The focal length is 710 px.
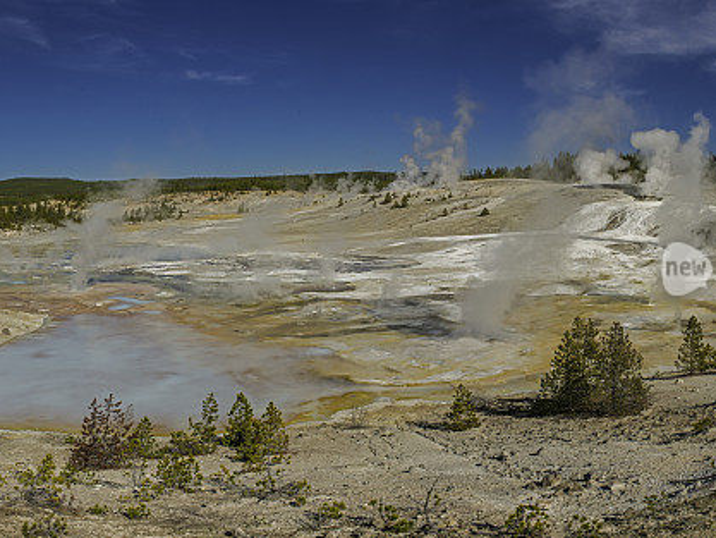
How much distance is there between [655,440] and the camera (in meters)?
12.0

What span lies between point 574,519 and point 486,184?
6710 cm

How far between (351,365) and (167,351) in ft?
21.2

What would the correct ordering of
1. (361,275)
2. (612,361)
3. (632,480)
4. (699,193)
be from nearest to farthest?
(632,480)
(612,361)
(361,275)
(699,193)

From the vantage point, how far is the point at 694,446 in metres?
11.1

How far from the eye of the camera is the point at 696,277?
39.5 meters

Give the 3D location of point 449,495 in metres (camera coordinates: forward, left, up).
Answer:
(9.43, -1.21, -3.01)

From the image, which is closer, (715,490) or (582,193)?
(715,490)

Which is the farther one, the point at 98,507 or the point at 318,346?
the point at 318,346

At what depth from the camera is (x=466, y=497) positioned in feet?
30.6

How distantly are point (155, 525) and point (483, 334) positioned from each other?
18568 millimetres

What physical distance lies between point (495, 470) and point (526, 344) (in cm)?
1376

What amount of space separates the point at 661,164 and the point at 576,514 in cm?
6046

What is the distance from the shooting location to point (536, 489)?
9689mm

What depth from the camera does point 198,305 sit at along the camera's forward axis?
3403 centimetres

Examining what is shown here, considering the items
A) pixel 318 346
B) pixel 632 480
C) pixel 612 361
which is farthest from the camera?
pixel 318 346

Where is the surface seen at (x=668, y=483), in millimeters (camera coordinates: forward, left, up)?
(9218, -4027, -2783)

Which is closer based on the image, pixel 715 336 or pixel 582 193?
pixel 715 336

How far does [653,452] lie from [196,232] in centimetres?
6091

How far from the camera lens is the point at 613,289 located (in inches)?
1397

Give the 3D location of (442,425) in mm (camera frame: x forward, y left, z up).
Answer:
(15030, -1778, -3307)

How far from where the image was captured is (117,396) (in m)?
18.3

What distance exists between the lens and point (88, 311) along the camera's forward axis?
32.1 meters
